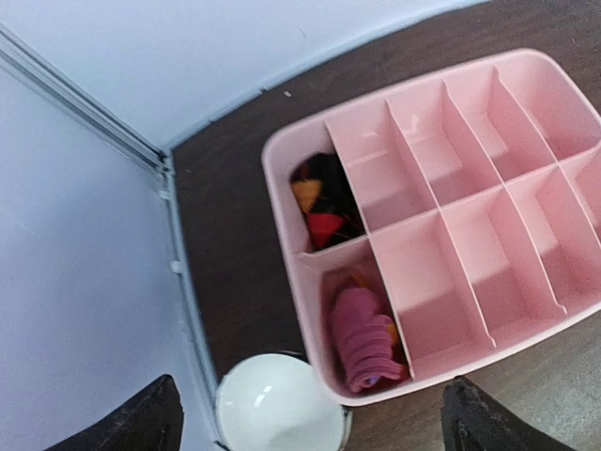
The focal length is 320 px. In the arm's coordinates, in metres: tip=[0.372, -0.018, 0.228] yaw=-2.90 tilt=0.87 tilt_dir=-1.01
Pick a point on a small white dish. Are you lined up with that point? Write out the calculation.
Small white dish: at (274, 408)
Going straight down, the gripper lands at: (369, 377)
Error right in the picture ≈ -0.092 m
Error up in the picture ≈ -0.033 m
Picture right, in the arm's axes = (cos(yaw), sin(yaw)) = (cos(-2.90), sin(-2.90)) = (-0.971, -0.239)
Picture up, in the arm's axes = (-sin(yaw), cos(yaw)) = (0.239, -0.971)
Move = error right × picture right + error up × picture up = -0.092 × (-0.971, -0.239) + (-0.033) × (0.239, -0.971) = (0.081, 0.054) m
New position = tip + move = (0.372, -0.018) + (0.081, 0.054) = (0.453, 0.036) m
Distance to move = √(0.081² + 0.054²) = 0.097 m
Lined up (within 0.02 m)? 0.097 ≥ 0.02, so no
